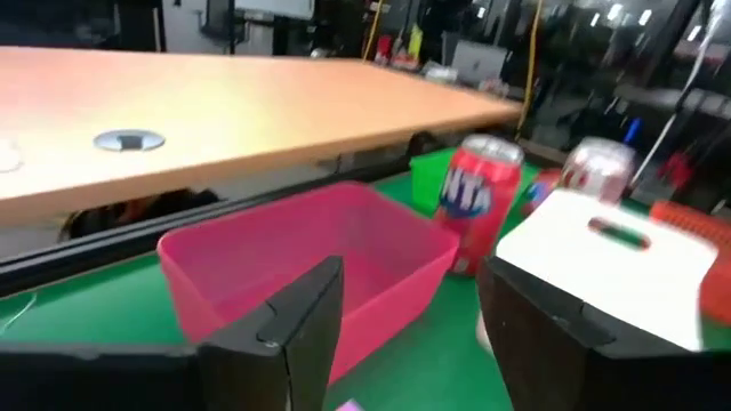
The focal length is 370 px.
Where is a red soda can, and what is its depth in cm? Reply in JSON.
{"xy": [483, 175], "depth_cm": 30.8}
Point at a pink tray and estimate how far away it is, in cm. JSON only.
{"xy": [232, 257], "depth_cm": 27.5}
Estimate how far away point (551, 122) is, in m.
3.012
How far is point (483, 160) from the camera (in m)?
0.309
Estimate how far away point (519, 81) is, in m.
2.908
